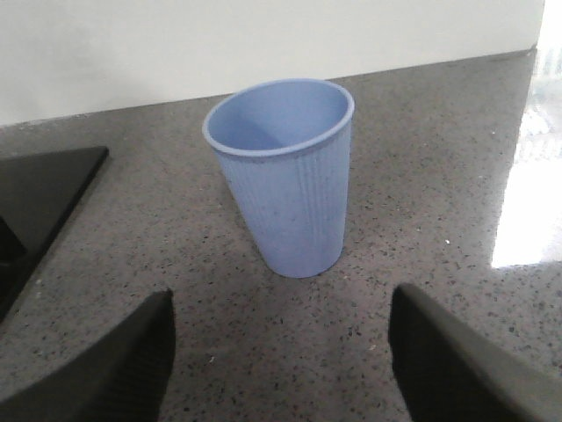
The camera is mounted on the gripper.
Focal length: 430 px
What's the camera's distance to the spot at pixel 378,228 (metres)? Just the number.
0.301

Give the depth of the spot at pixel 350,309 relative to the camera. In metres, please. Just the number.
0.253

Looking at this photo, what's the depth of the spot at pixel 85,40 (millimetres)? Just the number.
479

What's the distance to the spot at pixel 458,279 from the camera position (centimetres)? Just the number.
25.8

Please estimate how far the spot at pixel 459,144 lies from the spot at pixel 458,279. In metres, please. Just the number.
0.147

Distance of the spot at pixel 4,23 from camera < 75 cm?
Yes.

